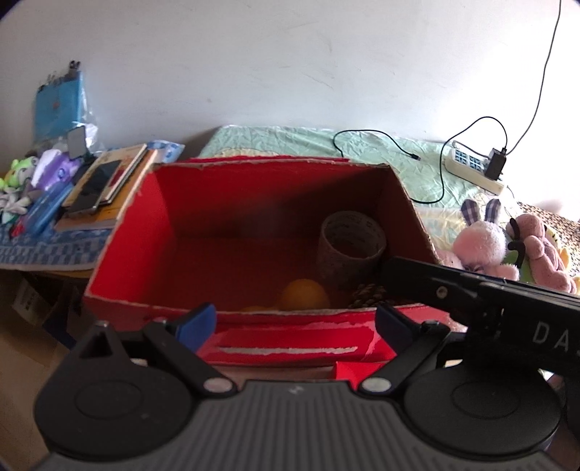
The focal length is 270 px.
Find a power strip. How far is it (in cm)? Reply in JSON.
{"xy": [475, 170], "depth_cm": 52.4}
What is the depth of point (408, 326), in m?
0.10
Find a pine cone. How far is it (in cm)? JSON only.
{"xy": [368, 294], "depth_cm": 27.5}
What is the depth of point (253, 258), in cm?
35.9
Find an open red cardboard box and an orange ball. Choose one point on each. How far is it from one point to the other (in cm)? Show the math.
Open red cardboard box: pixel (138, 232), depth ~ 25.4 cm
Orange ball: pixel (305, 294), depth ~ 26.2 cm
Offset across the image ~ 18.9 cm
Depth offset = 26.2 - 25.4 = 0.8 cm
Straight-line distance = sqrt(offset across the image**2 + depth offset**2) = sqrt(18.9**2 + 0.8**2) = 18.9 cm
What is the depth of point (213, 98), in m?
0.60
